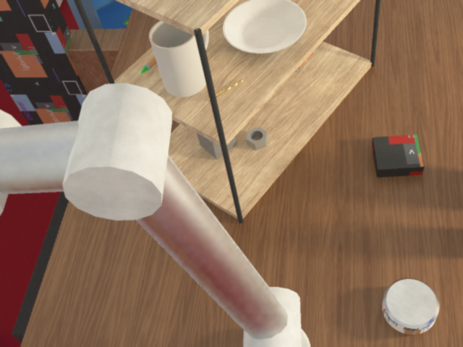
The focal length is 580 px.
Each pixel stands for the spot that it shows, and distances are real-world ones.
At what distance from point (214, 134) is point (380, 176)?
367 millimetres

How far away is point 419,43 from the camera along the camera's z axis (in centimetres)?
128.8

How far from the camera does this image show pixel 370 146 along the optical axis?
1.14 meters

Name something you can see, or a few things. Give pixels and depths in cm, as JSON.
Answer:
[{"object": "plate", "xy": [264, 25], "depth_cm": 103.0}, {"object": "nut", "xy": [255, 134], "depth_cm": 117.0}]

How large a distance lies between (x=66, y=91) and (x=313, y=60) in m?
1.00

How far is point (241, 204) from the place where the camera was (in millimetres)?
1090

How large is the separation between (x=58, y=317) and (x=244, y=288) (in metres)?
0.49

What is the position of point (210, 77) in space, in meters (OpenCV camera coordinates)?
(-0.027, -0.127, 0.774)

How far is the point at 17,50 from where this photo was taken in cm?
182.4

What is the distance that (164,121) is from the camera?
49.7 cm

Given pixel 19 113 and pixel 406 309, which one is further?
pixel 19 113

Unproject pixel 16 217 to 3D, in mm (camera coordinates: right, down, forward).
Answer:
(-857, 177, 2317)

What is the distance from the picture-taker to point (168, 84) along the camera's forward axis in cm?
94.8

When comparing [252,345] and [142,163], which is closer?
[142,163]

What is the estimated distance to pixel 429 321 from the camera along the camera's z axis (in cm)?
89.5

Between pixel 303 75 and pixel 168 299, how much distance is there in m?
0.56

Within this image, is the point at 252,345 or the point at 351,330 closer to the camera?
the point at 252,345

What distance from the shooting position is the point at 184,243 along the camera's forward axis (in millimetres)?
565
